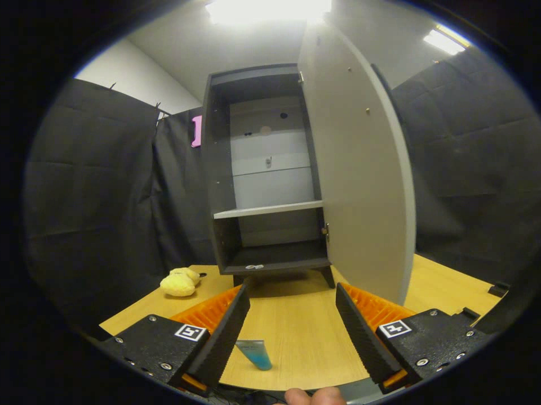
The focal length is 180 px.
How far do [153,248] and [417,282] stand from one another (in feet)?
4.307

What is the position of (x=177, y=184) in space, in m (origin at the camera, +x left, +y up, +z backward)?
(0.597, 0.133, -1.069)

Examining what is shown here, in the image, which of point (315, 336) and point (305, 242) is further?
point (305, 242)

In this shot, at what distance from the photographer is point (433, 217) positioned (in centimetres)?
78.3

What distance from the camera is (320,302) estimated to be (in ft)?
1.463

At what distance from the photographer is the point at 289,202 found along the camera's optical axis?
0.787 metres

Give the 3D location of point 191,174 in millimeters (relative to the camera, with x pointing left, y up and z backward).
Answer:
(501, 203, -1087)

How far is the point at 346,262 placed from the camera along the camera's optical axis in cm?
35.8

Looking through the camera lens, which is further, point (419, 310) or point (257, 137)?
point (257, 137)

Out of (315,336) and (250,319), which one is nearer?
(315,336)

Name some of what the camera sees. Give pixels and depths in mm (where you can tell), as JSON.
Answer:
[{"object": "cabinet", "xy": [266, 174], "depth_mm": 792}, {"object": "small blue tube", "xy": [257, 353]}, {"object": "light shelf", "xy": [268, 210], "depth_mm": 512}, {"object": "yellow plush toy", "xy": [180, 282], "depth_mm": 525}]

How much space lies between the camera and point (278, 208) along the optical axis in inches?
19.91

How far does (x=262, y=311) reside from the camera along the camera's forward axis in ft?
1.446

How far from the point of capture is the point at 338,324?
33.0 cm

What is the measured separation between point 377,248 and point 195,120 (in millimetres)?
1418

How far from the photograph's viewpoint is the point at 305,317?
386 mm

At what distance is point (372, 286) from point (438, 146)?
1.067m

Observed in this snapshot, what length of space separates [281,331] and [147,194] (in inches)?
43.99
